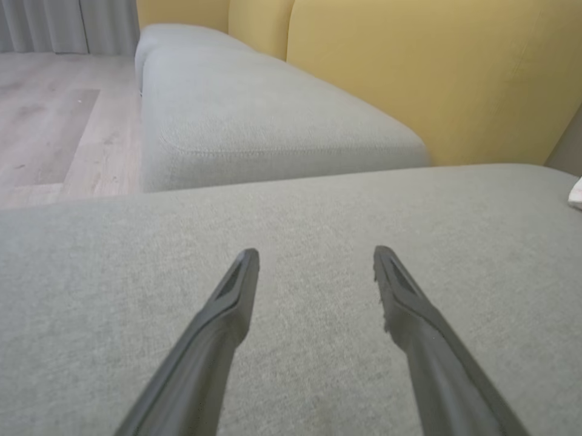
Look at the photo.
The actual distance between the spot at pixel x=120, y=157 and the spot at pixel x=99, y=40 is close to 251.7 cm.
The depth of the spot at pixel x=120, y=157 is 114.7 cm.
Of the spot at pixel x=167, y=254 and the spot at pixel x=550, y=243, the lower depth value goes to the spot at pixel x=167, y=254.
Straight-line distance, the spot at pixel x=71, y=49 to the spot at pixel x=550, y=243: 374.4 cm.
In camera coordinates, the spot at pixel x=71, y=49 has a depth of 281.1 cm.
